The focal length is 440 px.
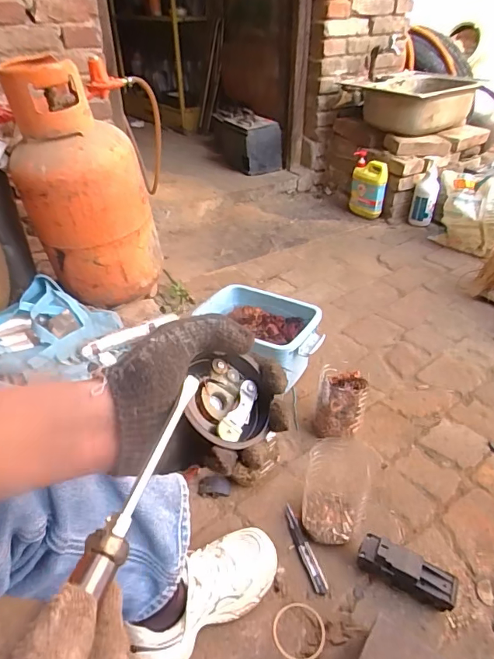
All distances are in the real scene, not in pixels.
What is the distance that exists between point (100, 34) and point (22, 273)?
739 millimetres

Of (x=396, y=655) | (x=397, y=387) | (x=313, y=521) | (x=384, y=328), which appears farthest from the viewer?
(x=384, y=328)

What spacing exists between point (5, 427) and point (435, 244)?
1580 mm

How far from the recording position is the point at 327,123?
6.056 ft

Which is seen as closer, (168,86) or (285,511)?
(285,511)

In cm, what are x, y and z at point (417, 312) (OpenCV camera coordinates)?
(47.8, -4.7, 124.3)

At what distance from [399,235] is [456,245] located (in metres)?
0.20

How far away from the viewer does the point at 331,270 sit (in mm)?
1473

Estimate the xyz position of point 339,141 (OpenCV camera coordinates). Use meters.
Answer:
(0.391, -0.800, 1.882)

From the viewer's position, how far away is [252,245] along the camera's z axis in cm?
165.6

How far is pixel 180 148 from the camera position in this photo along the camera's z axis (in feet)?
7.50

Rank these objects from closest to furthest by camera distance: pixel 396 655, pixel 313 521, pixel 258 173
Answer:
pixel 396 655
pixel 313 521
pixel 258 173

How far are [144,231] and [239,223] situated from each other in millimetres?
638

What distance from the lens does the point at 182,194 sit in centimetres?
179.4

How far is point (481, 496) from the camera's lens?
2.561ft

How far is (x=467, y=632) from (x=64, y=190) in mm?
1126

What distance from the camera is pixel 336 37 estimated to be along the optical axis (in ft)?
5.54

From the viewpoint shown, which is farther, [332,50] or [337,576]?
[332,50]

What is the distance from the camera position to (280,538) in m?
0.72

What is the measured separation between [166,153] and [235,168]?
420 mm

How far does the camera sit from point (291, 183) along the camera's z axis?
1.92 meters

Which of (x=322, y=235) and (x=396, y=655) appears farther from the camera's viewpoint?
(x=322, y=235)

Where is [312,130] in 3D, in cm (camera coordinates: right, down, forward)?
(27.3, -82.9, 184.5)
